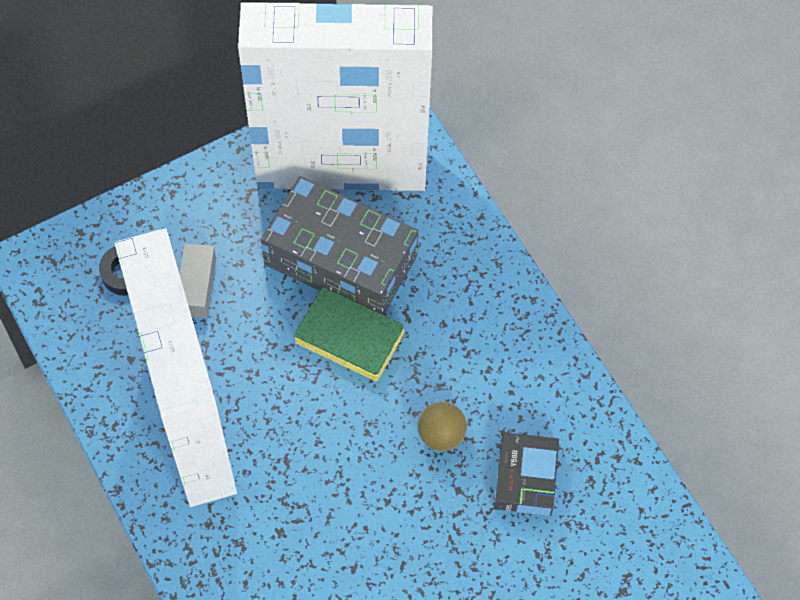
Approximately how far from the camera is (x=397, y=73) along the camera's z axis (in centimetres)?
184.0

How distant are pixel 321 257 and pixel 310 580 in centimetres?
37.4

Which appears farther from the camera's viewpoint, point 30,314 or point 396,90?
point 30,314

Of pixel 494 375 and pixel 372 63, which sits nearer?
pixel 372 63

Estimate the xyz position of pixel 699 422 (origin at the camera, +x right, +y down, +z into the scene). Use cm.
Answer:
(48.9, 20.0, 273.4)

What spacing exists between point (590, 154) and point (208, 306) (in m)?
1.134

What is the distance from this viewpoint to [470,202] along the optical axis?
2.072 meters

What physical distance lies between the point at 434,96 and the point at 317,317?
3.617 feet

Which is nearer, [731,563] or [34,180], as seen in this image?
[731,563]

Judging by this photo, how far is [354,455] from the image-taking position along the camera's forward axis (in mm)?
1928

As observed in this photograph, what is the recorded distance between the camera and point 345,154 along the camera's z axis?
2.000 metres

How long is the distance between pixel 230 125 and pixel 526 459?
0.817m

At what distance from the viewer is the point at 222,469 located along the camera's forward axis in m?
1.824

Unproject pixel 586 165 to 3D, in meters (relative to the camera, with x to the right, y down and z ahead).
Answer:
(0.327, -0.236, 2.939)

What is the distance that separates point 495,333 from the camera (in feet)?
6.550

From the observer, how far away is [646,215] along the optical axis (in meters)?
2.898

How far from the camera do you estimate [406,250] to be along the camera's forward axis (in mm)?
1965
